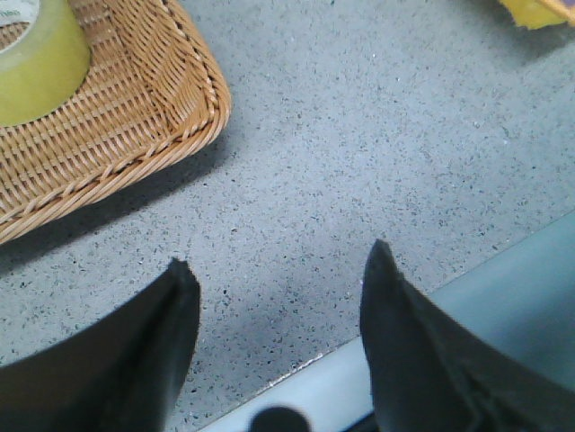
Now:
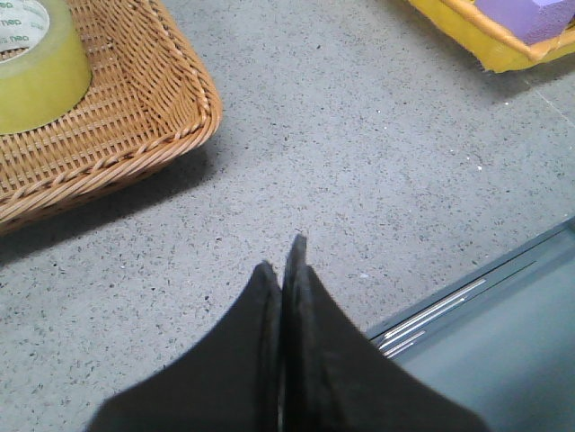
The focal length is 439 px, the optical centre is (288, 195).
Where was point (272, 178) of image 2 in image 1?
[286, 162]
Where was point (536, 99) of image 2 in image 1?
[571, 57]
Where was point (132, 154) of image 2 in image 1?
[141, 157]
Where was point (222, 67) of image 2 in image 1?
[228, 32]
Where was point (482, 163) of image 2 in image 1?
[507, 136]
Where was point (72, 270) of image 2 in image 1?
[91, 267]
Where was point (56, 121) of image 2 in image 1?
[59, 109]
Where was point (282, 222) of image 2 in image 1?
[297, 210]
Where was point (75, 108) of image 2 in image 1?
[77, 92]
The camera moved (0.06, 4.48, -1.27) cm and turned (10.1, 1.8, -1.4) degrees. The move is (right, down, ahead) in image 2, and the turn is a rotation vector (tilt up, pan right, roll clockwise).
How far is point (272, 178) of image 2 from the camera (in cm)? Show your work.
In image 1: (286, 162)
Lens distortion: small
Corrected for the turn = (286, 162) rotated by (-10.1, -1.8, 1.4) degrees = (272, 239)
Disparity in y = 239 - 178 = 61 px
Pixels from centre = 239 - 195 = 44 px
Depth = (focal length * move down - pixels from centre * move ahead) / disparity = (439 * 4.48 - 44 * (-1.27)) / 61 = (1966.72 - (-55.88)) / 61 = 2022.6 / 61 = 33.2 cm
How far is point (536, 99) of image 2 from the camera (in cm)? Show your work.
In image 1: (571, 57)
Lens distortion: small
Corrected for the turn = (571, 57) rotated by (-10.1, -1.8, 1.4) degrees = (544, 146)
Disparity in y = 146 - 99 = 47 px
Pixels from centre = 146 - 195 = -49 px
Depth = (focal length * move down - pixels from centre * move ahead) / disparity = (439 * 4.48 - (-49) * (-1.27)) / 47 = (1966.72 - 62.23) / 47 = 1904.49 / 47 = 40.5 cm
